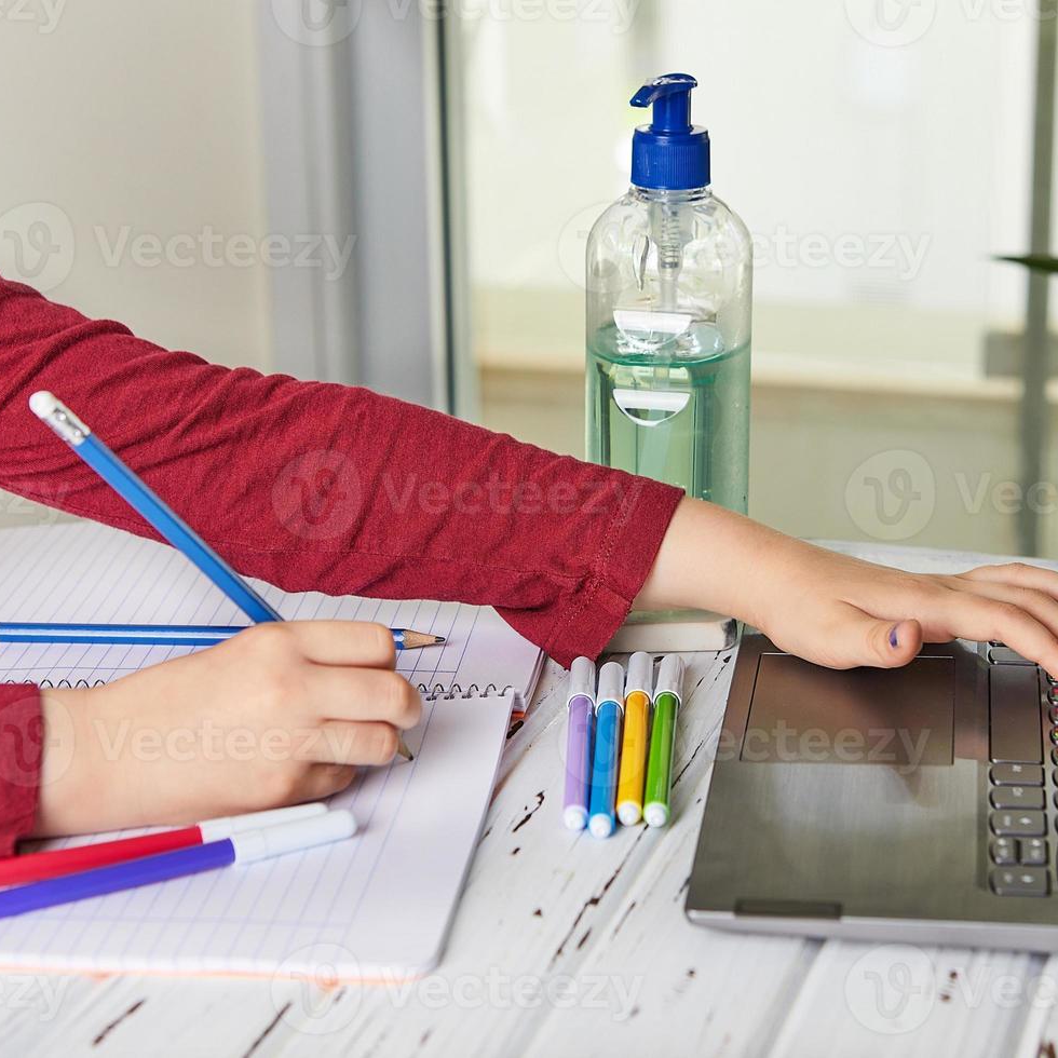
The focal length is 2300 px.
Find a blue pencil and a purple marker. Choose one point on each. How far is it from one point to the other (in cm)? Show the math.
Blue pencil: at (133, 635), depth ≈ 89.0 cm
Purple marker: at (579, 744), depth ≈ 81.1 cm
Gap in the image plane ≈ 17.9 cm
Depth gap = 89.0 - 81.1 = 7.9 cm
Total distance = √(gap in the image plane² + depth gap²) = √(17.9² + 7.9²) = 19.6 cm
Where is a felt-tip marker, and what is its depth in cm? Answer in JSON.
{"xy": [606, 750], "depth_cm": 81.0}
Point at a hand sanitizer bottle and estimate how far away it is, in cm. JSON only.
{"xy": [670, 314], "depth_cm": 95.9}
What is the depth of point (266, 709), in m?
0.771
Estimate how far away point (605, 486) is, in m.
0.903
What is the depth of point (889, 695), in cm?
84.2
